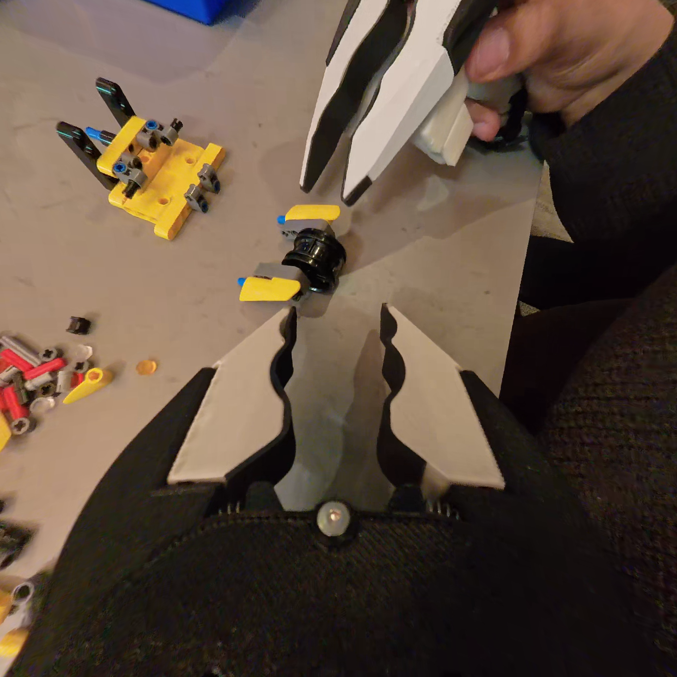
Operator: How far does the grey table seen at (x=439, y=274) lie from the point of view of this shot?
Robot: ~18.3 centimetres.
Operator: Please determine whether pixel (x=586, y=85) is closer to the camera than pixel (x=251, y=584). Answer yes or no.
Robot: No.
Operator: Would you say pixel (x=419, y=213) sits under 8.7 centimetres away from the camera? Answer yes or no.
Robot: No.
Operator: Please estimate how far pixel (x=335, y=104) lies from pixel (x=251, y=584).
Robot: ~19.4 centimetres.
Operator: What's the 3D distance the grey table seen at (x=439, y=274) to pixel (x=586, y=85)?
Robot: ~13.2 centimetres.
